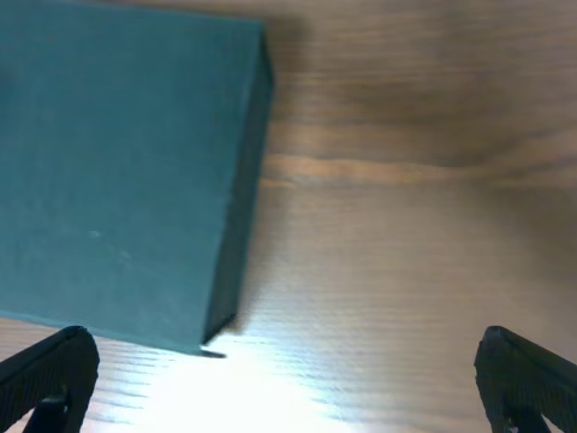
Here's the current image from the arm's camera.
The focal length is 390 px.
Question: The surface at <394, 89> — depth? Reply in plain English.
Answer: Roughly 29.0 centimeters from the viewpoint.

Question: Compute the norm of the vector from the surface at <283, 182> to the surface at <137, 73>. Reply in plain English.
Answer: That's roughly 12.2 centimeters.

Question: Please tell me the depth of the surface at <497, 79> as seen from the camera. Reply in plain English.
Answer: I'd say 28.6 centimeters.

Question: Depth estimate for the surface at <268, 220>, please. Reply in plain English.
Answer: Roughly 28.9 centimeters.

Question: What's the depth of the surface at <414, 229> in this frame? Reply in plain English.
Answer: Depth: 28.2 centimeters.

